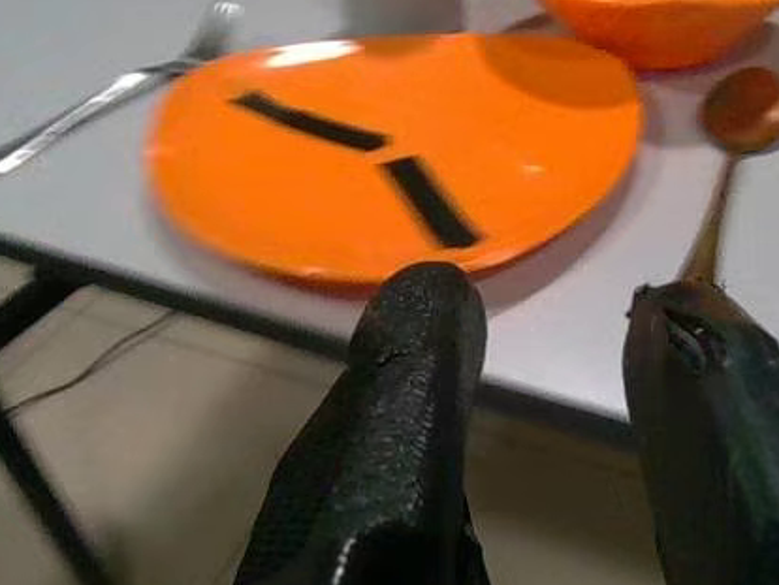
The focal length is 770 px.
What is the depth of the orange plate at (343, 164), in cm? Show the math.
True size ≈ 21.9 cm
Edge pixels: (148, 176), (641, 147)
Apparent size = sqrt((641 - 148)^2 + (176 - 147)^2) = 494 px
Depth = focal length * true size / apparent size = 770 * 21.9 / 494 = 34.1 cm
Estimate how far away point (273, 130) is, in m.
0.381
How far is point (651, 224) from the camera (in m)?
0.329
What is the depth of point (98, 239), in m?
0.329
